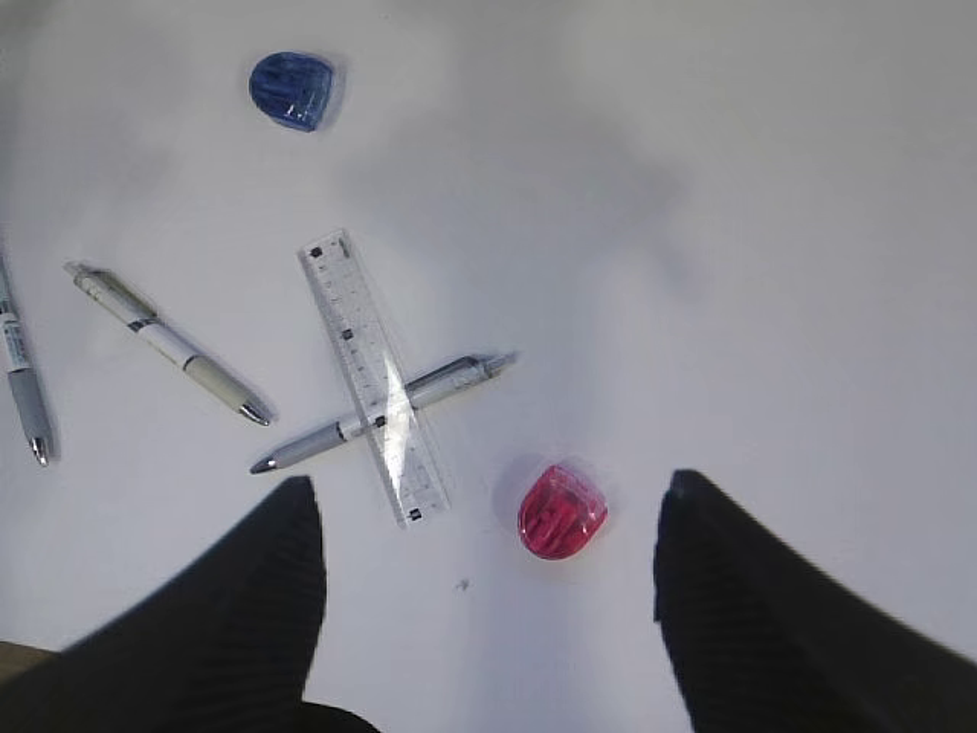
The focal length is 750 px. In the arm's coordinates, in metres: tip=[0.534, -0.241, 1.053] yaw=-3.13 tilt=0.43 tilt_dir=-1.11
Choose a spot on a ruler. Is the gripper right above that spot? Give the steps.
Ruler: at (399, 443)
Going straight down, the gripper lands at: (575, 368)
Error right in the image ≈ -0.090 m
Error up in the image ≈ -0.040 m
Image right, in the arm's axes = (cos(yaw), sin(yaw)) = (cos(-3.13), sin(-3.13)) = (-1.000, -0.012)
Image up, in the arm's axes = (-sin(yaw), cos(yaw)) = (0.012, -1.000)
Move = error right × image right + error up × image up = -0.090 × (-1.000, -0.012) + (-0.040) × (0.012, -1.000) = (0.090, 0.041) m
Goal = tip + move = (0.534, -0.241) + (0.090, 0.041) = (0.624, -0.200) m
Distance to move = √(0.090² + 0.041²) = 0.099 m
Lined up (within 0.02 m)? 0.099 ≥ 0.02, so no
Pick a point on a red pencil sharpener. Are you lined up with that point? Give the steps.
Red pencil sharpener: at (565, 510)
Going straight down, the gripper lands at: (575, 368)
Error right in the image ≈ -0.004 m
Error up in the image ≈ -0.068 m
Image right, in the arm's axes = (cos(yaw), sin(yaw)) = (cos(-3.13), sin(-3.13)) = (-1.000, -0.012)
Image up, in the arm's axes = (-sin(yaw), cos(yaw)) = (0.012, -1.000)
Move = error right × image right + error up × image up = -0.004 × (-1.000, -0.012) + (-0.068) × (0.012, -1.000) = (0.003, 0.068) m
Goal = tip + move = (0.534, -0.241) + (0.003, 0.068) = (0.537, -0.173) m
Distance to move = √(0.003² + 0.068²) = 0.068 m
Lined up (within 0.02 m)? 0.068 ≥ 0.02, so no
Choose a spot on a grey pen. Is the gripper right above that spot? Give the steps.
Grey pen: at (466, 373)
Going straight down, the gripper lands at: (575, 368)
Error right in the image ≈ -0.055 m
Error up in the image ≈ -0.002 m
Image right, in the arm's axes = (cos(yaw), sin(yaw)) = (cos(-3.13), sin(-3.13)) = (-1.000, -0.012)
Image up, in the arm's axes = (-sin(yaw), cos(yaw)) = (0.012, -1.000)
Move = error right × image right + error up × image up = -0.055 × (-1.000, -0.012) + (-0.002) × (0.012, -1.000) = (0.055, 0.003) m
Goal = tip + move = (0.534, -0.241) + (0.055, 0.003) = (0.589, -0.238) m
Distance to move = √(0.055² + 0.003²) = 0.055 m
Lined up (within 0.02 m)? 0.055 ≥ 0.02, so no
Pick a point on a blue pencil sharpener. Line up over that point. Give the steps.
Blue pencil sharpener: at (290, 84)
Going straight down, the gripper lands at: (575, 368)
Error right in the image ≈ -0.149 m
Error up in the image ≈ 0.149 m
Image right, in the arm's axes = (cos(yaw), sin(yaw)) = (cos(-3.13), sin(-3.13)) = (-1.000, -0.012)
Image up, in the arm's axes = (-sin(yaw), cos(yaw)) = (0.012, -1.000)
Move = error right × image right + error up × image up = -0.149 × (-1.000, -0.012) + 0.149 × (0.012, -1.000) = (0.151, -0.147) m
Goal = tip + move = (0.534, -0.241) + (0.151, -0.147) = (0.685, -0.388) m
Distance to move = √(0.151² + (-0.147)²) = 0.211 m
Lined up to begin with (within 0.02 m)? 0.211 ≥ 0.02, so no
